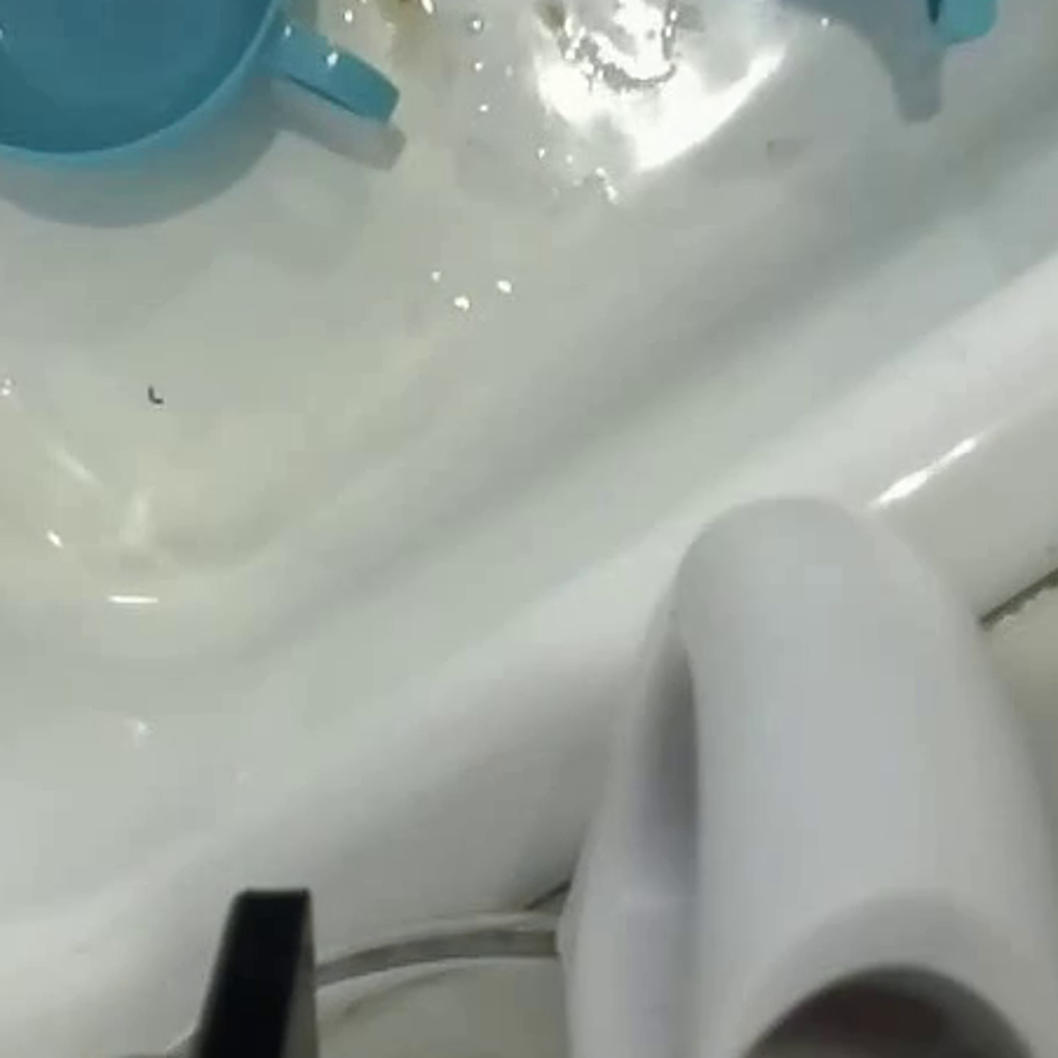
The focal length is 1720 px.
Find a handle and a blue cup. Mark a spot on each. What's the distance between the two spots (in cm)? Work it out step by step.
Handle: pixel (350, 85), depth ≈ 36.5 cm
Blue cup: pixel (69, 15), depth ≈ 38.7 cm
Offset across the image ≈ 6.9 cm
Depth offset = 38.7 - 36.5 = 2.2 cm
Distance = √(offset across the image² + depth offset²) = √(6.9² + 2.2²) = 7.2 cm
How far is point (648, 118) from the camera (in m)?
0.396
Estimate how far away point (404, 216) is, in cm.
40.5
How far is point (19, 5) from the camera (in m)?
0.387
